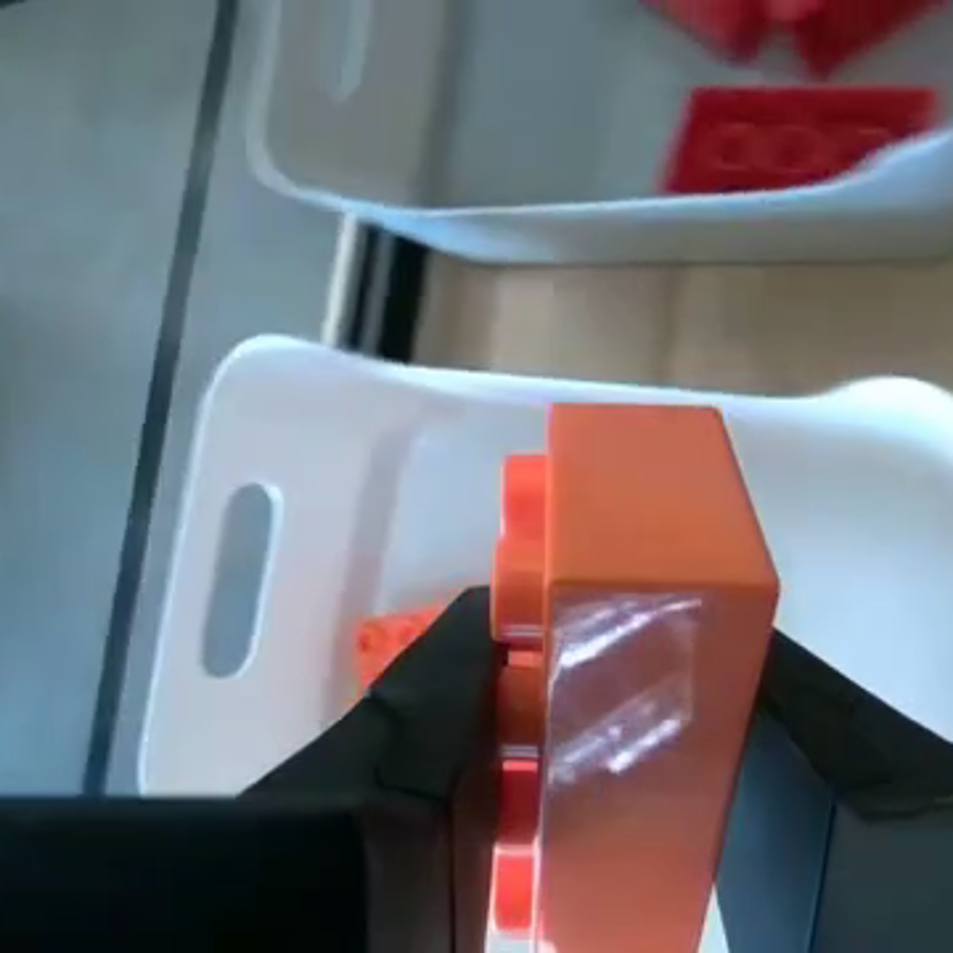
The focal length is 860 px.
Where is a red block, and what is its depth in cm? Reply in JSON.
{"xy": [771, 136], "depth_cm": 21.4}
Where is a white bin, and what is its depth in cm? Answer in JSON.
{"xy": [467, 120], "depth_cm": 28.8}
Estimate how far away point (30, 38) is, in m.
2.12
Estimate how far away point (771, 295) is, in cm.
23.4
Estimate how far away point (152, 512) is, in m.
1.69
